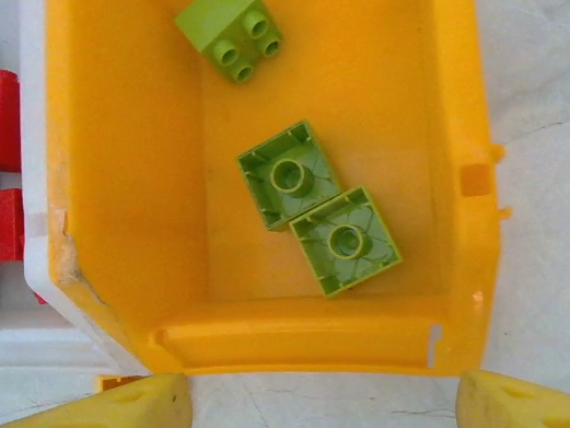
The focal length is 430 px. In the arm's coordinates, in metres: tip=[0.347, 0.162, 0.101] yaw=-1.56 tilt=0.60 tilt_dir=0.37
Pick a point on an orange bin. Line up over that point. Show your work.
Orange bin: at (163, 252)
Where the gripper would land: (356, 354)
Gap right in the picture: about -0.072 m
Gap up in the picture: about 0.034 m
Picture right, in the arm's axes = (cos(yaw), sin(yaw)) = (cos(-1.56), sin(-1.56)) = (0.011, -1.000)
Picture up, in the arm's axes = (-sin(yaw), cos(yaw)) = (1.000, 0.011)
Move = gap right * picture right + gap up * picture up = -0.072 * (0.011, -1.000) + 0.034 * (1.000, 0.011) = (0.033, 0.072) m
New position = tip + move = (0.347, 0.162) + (0.033, 0.072) = (0.380, 0.234) m
Length of the move = sqrt(0.033^2 + 0.072^2) = 0.079 m
Already lined up (within 0.02 m)? 0.079 >= 0.02, so no
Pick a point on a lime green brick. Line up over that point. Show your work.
Lime green brick: at (229, 25)
Where the gripper would land: (356, 354)
Gap right in the picture: about -0.047 m
Gap up in the picture: about 0.120 m
Picture right, in the arm's axes = (cos(yaw), sin(yaw)) = (cos(-1.56), sin(-1.56)) = (0.011, -1.000)
Picture up, in the arm's axes = (-sin(yaw), cos(yaw)) = (1.000, 0.011)
Move = gap right * picture right + gap up * picture up = -0.047 * (0.011, -1.000) + 0.120 * (1.000, 0.011) = (0.119, 0.048) m
New position = tip + move = (0.347, 0.162) + (0.119, 0.048) = (0.466, 0.210) m
Length of the move = sqrt(0.119^2 + 0.048^2) = 0.128 m
Already lined up (within 0.02 m)? 0.128 >= 0.02, so no
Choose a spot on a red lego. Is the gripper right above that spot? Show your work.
Red lego: at (0, 206)
Where the gripper would land: (356, 354)
Gap right in the picture: about -0.156 m
Gap up in the picture: about 0.057 m
Picture right, in the arm's axes = (cos(yaw), sin(yaw)) = (cos(-1.56), sin(-1.56)) = (0.011, -1.000)
Picture up, in the arm's axes = (-sin(yaw), cos(yaw)) = (1.000, 0.011)
Move = gap right * picture right + gap up * picture up = -0.156 * (0.011, -1.000) + 0.057 * (1.000, 0.011) = (0.055, 0.157) m
New position = tip + move = (0.347, 0.162) + (0.055, 0.157) = (0.402, 0.319) m
Length of the move = sqrt(0.055^2 + 0.157^2) = 0.166 m
Lined up (within 0.02 m)? 0.166 >= 0.02, so no
